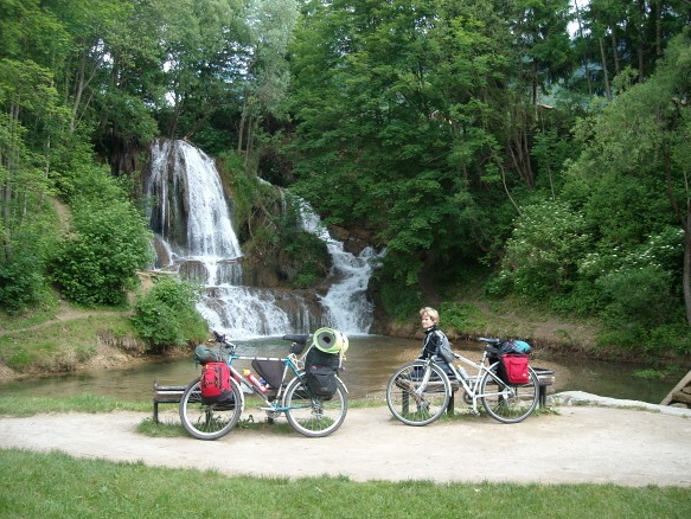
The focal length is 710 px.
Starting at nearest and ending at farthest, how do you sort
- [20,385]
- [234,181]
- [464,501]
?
1. [464,501]
2. [20,385]
3. [234,181]

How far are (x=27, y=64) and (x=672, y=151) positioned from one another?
16505 mm

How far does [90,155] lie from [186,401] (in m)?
21.7

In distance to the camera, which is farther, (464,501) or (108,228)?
(108,228)

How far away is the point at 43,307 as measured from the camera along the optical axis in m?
19.9

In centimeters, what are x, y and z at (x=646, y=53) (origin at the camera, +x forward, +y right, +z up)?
(2800, 1182, 807)

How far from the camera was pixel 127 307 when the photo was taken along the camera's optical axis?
845 inches

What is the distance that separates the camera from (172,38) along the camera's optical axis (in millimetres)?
29466

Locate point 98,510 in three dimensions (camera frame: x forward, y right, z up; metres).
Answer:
(5.34, -1.85, -1.88)

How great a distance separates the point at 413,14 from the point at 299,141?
7357 millimetres

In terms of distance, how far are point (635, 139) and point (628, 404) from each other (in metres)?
9.64

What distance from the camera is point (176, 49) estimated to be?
33934 mm

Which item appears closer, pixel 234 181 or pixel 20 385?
pixel 20 385

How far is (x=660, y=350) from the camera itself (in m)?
19.6

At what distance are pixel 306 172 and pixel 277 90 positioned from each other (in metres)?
7.93

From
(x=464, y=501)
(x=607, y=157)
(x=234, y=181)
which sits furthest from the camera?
(x=234, y=181)

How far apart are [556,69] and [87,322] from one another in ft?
68.2

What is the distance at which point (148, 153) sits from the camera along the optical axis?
3125 cm

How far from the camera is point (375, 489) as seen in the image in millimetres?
5955

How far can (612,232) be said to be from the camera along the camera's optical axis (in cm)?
2332

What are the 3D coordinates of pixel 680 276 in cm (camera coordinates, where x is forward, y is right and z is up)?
(2129, 1002, -51)

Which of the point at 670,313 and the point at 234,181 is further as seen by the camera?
the point at 234,181

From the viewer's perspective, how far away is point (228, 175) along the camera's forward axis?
32587 millimetres
